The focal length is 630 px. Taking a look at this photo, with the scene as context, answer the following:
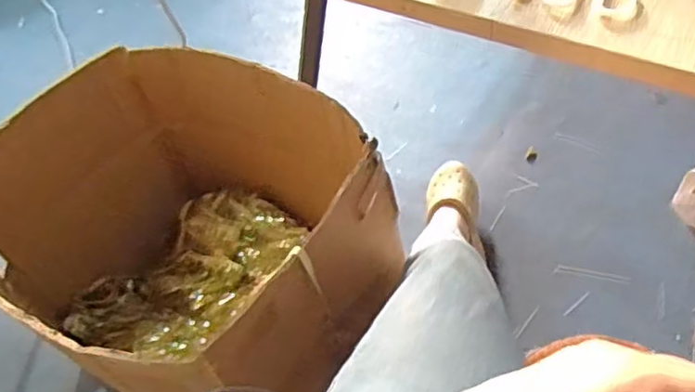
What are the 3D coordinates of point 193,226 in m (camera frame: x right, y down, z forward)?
(-0.293, 0.057, 1.266)

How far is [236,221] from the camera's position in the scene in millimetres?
1245

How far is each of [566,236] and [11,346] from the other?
1158mm

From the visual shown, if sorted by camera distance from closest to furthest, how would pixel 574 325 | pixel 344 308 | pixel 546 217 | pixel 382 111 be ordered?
1. pixel 344 308
2. pixel 574 325
3. pixel 546 217
4. pixel 382 111

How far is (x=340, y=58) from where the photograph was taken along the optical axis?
70.05 inches

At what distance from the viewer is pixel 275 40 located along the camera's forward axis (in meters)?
2.002

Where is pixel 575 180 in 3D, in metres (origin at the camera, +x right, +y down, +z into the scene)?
(0.509, -0.034, 1.356)

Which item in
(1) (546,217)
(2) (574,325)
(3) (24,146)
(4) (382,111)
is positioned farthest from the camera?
(4) (382,111)

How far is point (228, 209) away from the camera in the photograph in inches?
49.45

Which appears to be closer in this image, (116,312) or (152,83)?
(152,83)

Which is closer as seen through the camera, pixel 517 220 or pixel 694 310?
pixel 694 310

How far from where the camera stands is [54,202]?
112.3 centimetres

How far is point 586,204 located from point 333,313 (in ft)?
2.311

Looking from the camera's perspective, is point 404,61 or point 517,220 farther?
point 404,61

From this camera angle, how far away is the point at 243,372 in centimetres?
77.0

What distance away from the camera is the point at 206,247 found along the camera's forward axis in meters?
1.232

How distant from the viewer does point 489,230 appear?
1345mm

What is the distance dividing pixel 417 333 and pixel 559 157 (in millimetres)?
896

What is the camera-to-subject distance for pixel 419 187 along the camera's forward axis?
4.766ft

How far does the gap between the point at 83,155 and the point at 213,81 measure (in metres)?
0.251

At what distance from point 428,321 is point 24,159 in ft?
2.419

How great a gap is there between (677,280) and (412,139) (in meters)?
0.668

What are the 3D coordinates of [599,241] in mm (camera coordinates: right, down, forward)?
(528, 96, 1272)
